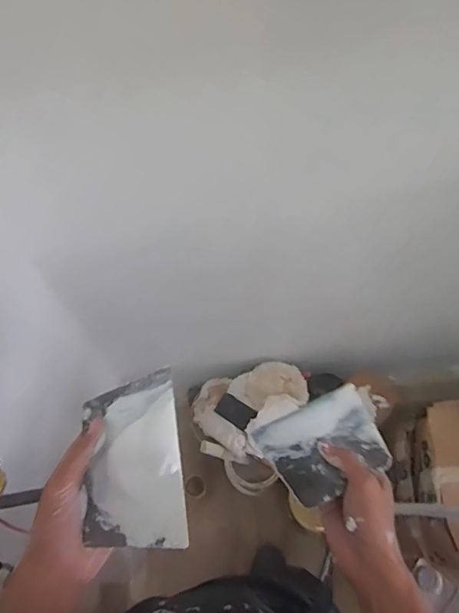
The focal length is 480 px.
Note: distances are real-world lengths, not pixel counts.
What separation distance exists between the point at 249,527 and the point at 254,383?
1.526 ft

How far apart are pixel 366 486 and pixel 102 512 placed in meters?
0.243

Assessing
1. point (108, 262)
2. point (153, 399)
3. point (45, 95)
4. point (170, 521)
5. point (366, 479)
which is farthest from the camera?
point (108, 262)

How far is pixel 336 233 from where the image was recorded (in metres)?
1.071

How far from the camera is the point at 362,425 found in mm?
522

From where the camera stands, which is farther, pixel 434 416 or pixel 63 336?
pixel 434 416

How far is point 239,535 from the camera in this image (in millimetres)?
1489

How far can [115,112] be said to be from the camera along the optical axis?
0.603 meters

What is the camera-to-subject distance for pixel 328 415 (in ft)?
1.740

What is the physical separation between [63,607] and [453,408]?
113.0cm

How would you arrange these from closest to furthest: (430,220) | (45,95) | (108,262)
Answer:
(45,95)
(108,262)
(430,220)

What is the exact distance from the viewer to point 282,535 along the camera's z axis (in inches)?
60.29

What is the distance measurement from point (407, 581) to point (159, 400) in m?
0.263

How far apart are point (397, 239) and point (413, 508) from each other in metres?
0.666

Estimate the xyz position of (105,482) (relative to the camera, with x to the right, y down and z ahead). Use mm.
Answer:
(-104, 147, 405)

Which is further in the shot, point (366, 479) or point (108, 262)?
point (108, 262)

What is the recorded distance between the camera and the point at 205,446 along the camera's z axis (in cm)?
131.6

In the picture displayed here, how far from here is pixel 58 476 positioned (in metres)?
0.392

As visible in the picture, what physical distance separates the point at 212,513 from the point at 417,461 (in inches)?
25.59

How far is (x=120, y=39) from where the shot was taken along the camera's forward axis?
54.8cm

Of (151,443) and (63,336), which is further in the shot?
(63,336)

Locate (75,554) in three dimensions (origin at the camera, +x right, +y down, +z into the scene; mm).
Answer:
(-124, 199, 389)

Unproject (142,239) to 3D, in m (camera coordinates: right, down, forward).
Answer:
(-0.146, -0.113, 0.811)
